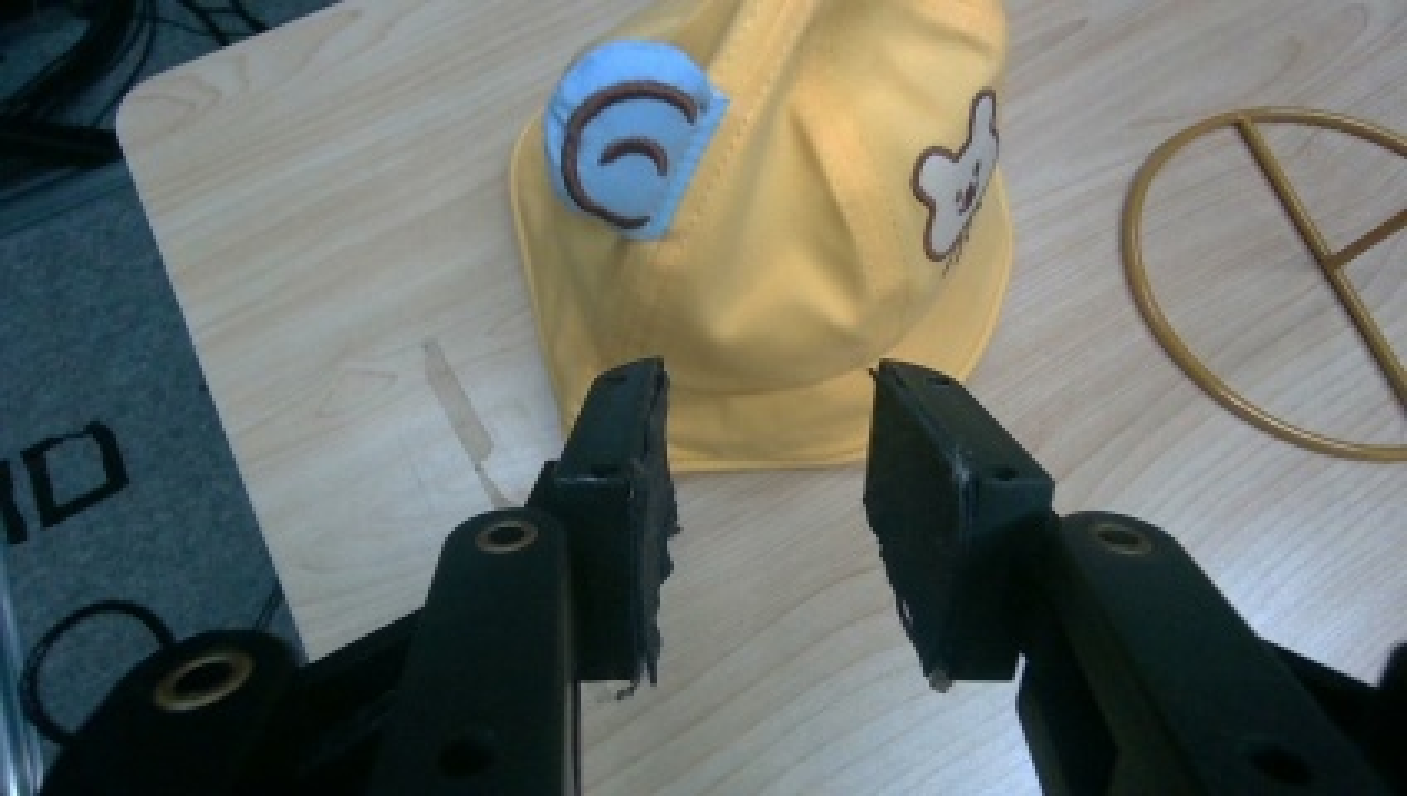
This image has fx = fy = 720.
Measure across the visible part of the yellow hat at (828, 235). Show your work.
Real span ≈ 19.5 cm
Endpoints: (519, 235), (1010, 235)
Apparent span = 1010 - 519 = 491 px
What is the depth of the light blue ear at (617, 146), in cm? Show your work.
Real span ≈ 4.0 cm
Endpoints: (585, 211), (667, 48)
Apparent span = √((667 - 585)² + (211 - 48)²) = 182 px
Distance = focal length × real span / apparent span = 720 × 4.0 / 182 = 15.8 cm
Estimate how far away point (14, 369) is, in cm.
94.3
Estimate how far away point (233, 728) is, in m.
0.052
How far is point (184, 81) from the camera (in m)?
0.329
